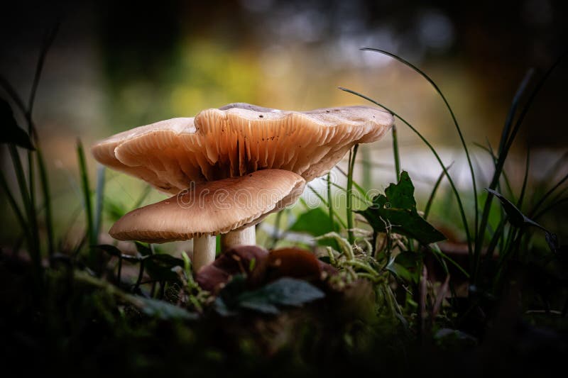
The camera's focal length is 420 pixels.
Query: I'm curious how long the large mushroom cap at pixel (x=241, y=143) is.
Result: Around 10.6 cm
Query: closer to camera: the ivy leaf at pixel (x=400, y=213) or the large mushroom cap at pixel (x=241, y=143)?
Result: The ivy leaf
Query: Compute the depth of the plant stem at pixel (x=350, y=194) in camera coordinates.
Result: Around 15.4 cm
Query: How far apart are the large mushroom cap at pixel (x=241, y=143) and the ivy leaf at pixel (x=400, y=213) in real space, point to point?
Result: Around 6.0 cm
